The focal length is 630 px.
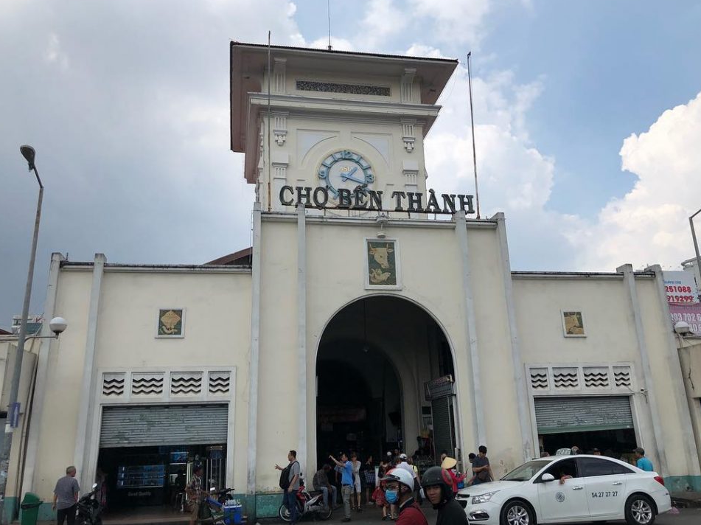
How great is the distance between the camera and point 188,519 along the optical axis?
14880mm

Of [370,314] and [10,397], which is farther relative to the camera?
[370,314]

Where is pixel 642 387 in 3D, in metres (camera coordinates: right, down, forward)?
(8.36, 3.57, 18.19)

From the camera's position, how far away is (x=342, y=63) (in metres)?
23.4

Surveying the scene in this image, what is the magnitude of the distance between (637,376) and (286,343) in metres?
10.2

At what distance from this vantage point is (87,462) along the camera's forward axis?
48.6ft

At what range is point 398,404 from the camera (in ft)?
72.1

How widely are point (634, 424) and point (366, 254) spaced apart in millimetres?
9013

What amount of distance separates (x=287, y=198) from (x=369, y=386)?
315 inches

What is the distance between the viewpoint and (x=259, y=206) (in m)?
16.9

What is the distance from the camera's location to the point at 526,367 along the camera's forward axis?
17629mm

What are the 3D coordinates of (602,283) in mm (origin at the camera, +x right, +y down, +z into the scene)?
(7578, 629, 19077)

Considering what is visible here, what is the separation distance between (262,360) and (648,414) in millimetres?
10975

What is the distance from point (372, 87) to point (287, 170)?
4.91 metres

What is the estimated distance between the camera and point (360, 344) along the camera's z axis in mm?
22751

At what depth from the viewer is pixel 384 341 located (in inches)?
855

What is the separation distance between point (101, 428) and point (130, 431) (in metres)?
0.69

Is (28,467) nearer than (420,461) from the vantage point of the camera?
Yes

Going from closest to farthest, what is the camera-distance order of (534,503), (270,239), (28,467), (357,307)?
1. (534,503)
2. (28,467)
3. (270,239)
4. (357,307)

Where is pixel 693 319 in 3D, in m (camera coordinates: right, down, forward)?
(16.71, 2.77, 30.91)

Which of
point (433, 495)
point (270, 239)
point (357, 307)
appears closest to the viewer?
point (433, 495)

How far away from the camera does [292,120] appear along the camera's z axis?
23.0 m

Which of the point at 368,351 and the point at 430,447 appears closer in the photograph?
the point at 430,447
